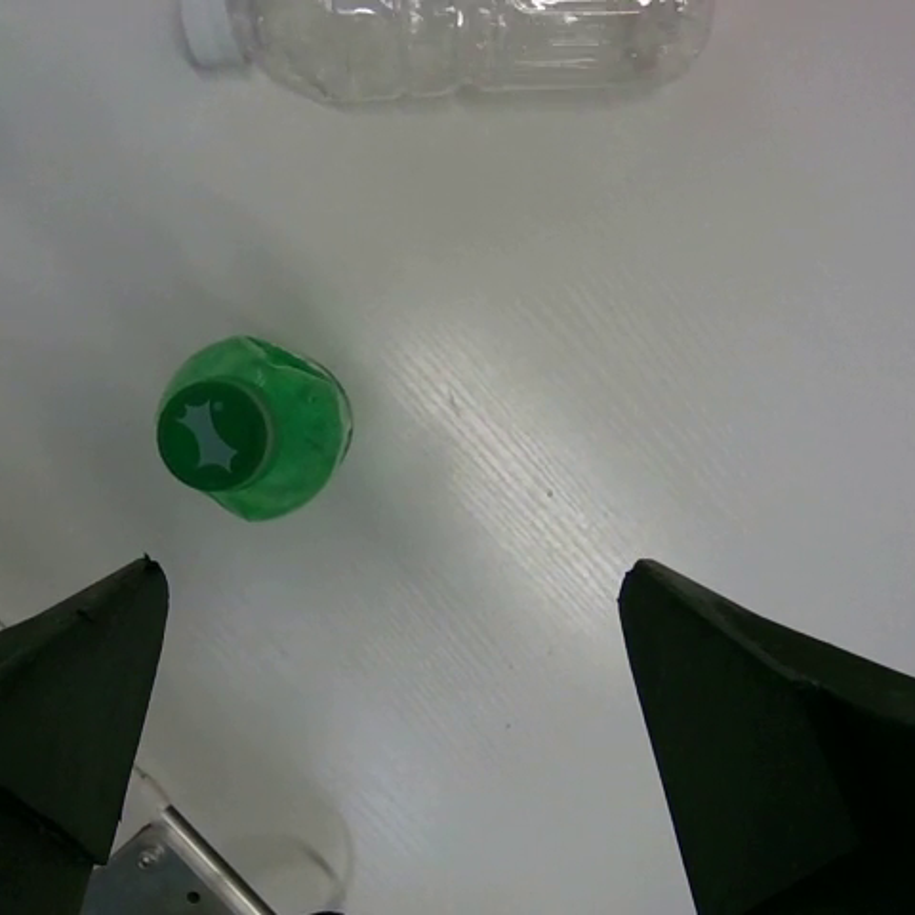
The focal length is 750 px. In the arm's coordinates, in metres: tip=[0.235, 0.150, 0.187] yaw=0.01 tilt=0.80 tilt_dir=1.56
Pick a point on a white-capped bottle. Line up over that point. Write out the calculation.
White-capped bottle: pixel (344, 52)
Spot straight below the gripper: (389, 488)
Gap right in the image ≈ -0.020 m
Gap up in the image ≈ 0.197 m
Image right, in the arm's axes = (cos(yaw), sin(yaw)) = (cos(0.01), sin(0.01)) = (1.000, 0.010)
Image up, in the arm's axes = (-sin(yaw), cos(yaw)) = (-0.010, 1.000)
Move = gap right × image right + gap up × image up = -0.020 × (1.000, 0.010) + 0.197 × (-0.010, 1.000) = (-0.022, 0.197) m
New position = tip + move = (0.235, 0.150) + (-0.022, 0.197) = (0.213, 0.347) m
Distance to move = √((-0.022)² + 0.197²) = 0.198 m
Lined up to begin with (within 0.02 m)? 0.198 ≥ 0.02, so no
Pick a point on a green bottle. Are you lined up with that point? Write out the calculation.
Green bottle: pixel (254, 420)
Spot straight below the gripper: (389, 488)
Gap right in the image ≈ -0.036 m
Gap up in the image ≈ 0.031 m
Image right, in the arm's axes = (cos(yaw), sin(yaw)) = (cos(0.01), sin(0.01)) = (1.000, 0.010)
Image up, in the arm's axes = (-sin(yaw), cos(yaw)) = (-0.010, 1.000)
Move = gap right × image right + gap up × image up = -0.036 × (1.000, 0.010) + 0.031 × (-0.010, 1.000) = (-0.036, 0.031) m
New position = tip + move = (0.235, 0.150) + (-0.036, 0.031) = (0.199, 0.181) m
Distance to move = √((-0.036)² + 0.031²) = 0.048 m
Lined up (within 0.02 m)? 0.048 ≥ 0.02, so no
